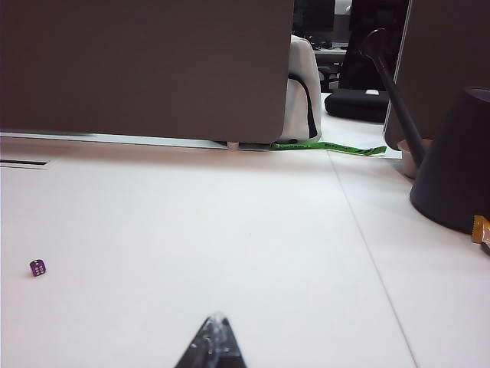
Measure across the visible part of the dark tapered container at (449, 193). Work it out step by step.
True size ≈ 15.7 cm
Opposite edges: (450, 111), (450, 227)
Size in the image = 227 - 111 = 116 px
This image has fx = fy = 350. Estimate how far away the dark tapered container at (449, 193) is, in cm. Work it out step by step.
Depth = focal length · true size / size in the image = 350 · 15.7 / 116 = 47.4 cm
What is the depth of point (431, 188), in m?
0.494
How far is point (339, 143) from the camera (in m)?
0.799
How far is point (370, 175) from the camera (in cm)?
62.8
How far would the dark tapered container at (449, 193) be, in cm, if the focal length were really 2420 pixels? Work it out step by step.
Depth = focal length · true size / size in the image = 2420 · 15.7 / 116 = 327.5 cm
